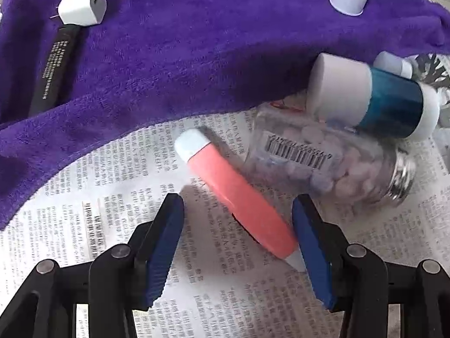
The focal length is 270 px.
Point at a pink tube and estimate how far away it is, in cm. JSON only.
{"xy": [238, 187], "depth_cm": 11.9}
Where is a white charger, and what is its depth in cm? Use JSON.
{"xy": [83, 6], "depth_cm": 14.9}
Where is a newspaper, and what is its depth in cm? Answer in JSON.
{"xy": [122, 178], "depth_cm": 13.0}
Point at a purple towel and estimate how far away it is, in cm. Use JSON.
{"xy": [199, 27], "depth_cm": 16.9}
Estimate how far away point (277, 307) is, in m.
0.105
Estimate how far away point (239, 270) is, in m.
0.113
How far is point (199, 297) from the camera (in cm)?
10.6
